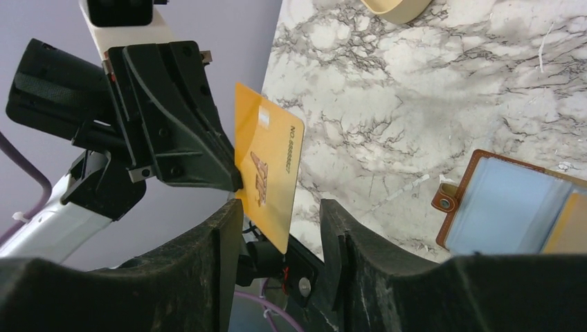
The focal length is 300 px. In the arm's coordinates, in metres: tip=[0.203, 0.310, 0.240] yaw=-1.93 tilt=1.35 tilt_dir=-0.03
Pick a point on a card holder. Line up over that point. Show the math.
Card holder: at (557, 182)
Where the gripper would land: (284, 205)
Error right in the image ≈ 0.058 m
Error up in the image ≈ 0.028 m
Image right, in the arm's axes = (cos(yaw), sin(yaw)) = (cos(-1.93), sin(-1.93)) = (-0.352, -0.936)
Image up, in the arm's axes = (-sin(yaw), cos(yaw)) = (0.936, -0.352)
Move = error right × image right + error up × image up = 0.058 × (-0.352, -0.936) + 0.028 × (0.936, -0.352) = (0.006, -0.064) m
Goal = tip + move = (0.203, 0.310) + (0.006, -0.064) = (0.209, 0.246) m
Length of the move = √(0.006² + (-0.064)²) = 0.064 m
Lined up to begin with (within 0.02 m)? 0.064 ≥ 0.02, so no
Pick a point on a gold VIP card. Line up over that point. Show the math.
Gold VIP card: at (268, 127)
Where the gripper would land: (284, 205)
Error right in the image ≈ 0.011 m (measured parallel to the ground, though from here the point appears left of the landing spot)
Error up in the image ≈ 0.034 m
Image right, in the arm's axes = (cos(yaw), sin(yaw)) = (cos(-1.93), sin(-1.93)) = (-0.352, -0.936)
Image up, in the arm's axes = (-sin(yaw), cos(yaw)) = (0.936, -0.352)
Move = error right × image right + error up × image up = 0.011 × (-0.352, -0.936) + 0.034 × (0.936, -0.352) = (0.028, -0.022) m
Goal = tip + move = (0.203, 0.310) + (0.028, -0.022) = (0.231, 0.288) m
Length of the move = √(0.028² + (-0.022)²) = 0.036 m
Lined up to begin with (within 0.02 m)? 0.036 ≥ 0.02, so no
